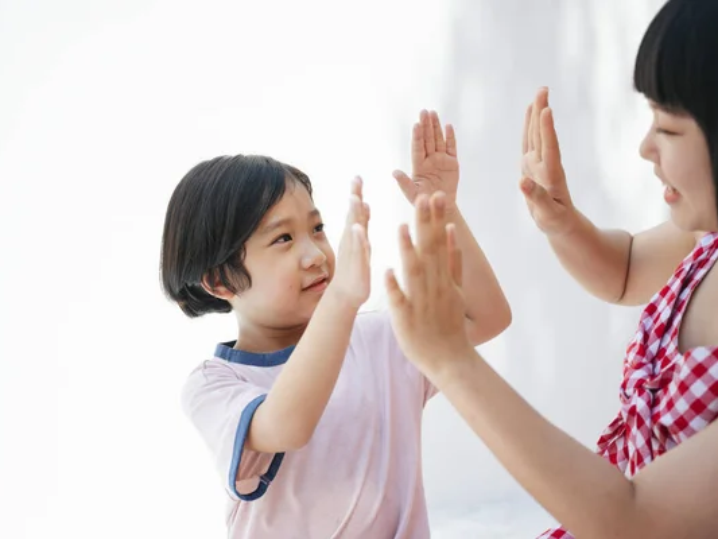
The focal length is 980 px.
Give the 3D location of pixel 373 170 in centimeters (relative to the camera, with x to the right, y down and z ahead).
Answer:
(3, -23, 223)

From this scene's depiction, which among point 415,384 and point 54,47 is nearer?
point 415,384

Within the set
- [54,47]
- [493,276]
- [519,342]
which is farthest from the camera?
[519,342]

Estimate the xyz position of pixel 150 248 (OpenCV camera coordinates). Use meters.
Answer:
(-0.45, -0.04, 2.08)

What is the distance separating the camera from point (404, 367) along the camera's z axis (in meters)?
1.25

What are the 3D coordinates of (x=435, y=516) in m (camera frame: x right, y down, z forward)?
(0.18, 0.58, 2.30)

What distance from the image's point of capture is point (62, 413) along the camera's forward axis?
2057 millimetres

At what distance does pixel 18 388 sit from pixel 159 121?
2.09 feet

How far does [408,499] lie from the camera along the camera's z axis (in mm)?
1195

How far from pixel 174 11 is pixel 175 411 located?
863 mm

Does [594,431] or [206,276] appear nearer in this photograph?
[206,276]

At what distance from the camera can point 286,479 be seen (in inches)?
47.1

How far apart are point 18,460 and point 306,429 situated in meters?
1.19

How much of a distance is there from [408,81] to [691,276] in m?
1.31

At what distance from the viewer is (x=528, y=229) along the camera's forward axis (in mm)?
2341

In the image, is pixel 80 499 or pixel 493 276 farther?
pixel 80 499

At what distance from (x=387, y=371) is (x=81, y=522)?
1115mm

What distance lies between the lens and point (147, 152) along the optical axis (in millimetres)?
2069

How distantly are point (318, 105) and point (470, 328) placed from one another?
3.58 feet

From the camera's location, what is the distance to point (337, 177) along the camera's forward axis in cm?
217

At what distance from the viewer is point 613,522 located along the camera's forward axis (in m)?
0.83

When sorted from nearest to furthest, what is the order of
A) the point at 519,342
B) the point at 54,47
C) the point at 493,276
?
the point at 493,276 → the point at 54,47 → the point at 519,342

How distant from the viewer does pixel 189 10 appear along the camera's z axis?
210 cm
